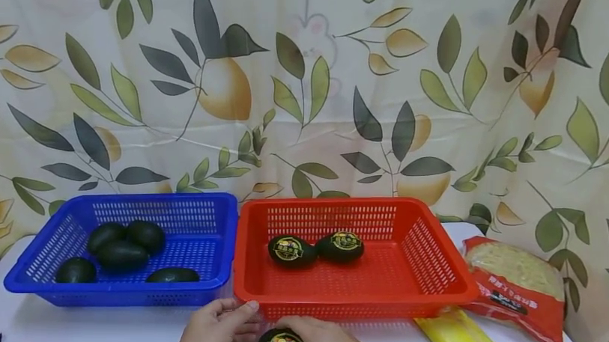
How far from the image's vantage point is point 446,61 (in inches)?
24.92

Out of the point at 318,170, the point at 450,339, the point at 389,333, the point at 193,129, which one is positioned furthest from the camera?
the point at 318,170

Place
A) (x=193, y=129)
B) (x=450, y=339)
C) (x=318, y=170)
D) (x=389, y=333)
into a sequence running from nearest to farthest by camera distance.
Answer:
(x=450, y=339), (x=389, y=333), (x=193, y=129), (x=318, y=170)

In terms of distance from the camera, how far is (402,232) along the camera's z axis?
0.720 meters

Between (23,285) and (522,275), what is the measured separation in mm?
804

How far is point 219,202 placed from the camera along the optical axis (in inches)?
28.07

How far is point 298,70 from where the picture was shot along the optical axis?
0.605 meters

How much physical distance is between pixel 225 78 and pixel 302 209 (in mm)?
305

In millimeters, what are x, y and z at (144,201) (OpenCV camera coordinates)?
(-339, 69, 723)

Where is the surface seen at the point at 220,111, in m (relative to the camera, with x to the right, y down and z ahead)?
(-0.144, -0.112, 0.618)

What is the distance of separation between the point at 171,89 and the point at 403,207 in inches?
18.81

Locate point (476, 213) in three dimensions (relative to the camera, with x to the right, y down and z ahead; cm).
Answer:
(37.7, 10.8, 84.4)

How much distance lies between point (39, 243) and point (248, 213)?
1.206ft

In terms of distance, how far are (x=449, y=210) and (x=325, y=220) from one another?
0.281 m

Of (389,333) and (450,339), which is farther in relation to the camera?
(389,333)

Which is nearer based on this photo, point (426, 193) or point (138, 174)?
point (138, 174)

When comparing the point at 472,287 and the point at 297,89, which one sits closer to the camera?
the point at 472,287

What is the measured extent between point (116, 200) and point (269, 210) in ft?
1.078

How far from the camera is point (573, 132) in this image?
58.3 cm

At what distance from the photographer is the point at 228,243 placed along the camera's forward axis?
0.584 metres

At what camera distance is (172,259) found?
2.208ft

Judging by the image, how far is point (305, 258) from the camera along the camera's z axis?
2.142 feet

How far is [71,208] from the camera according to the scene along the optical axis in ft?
2.190
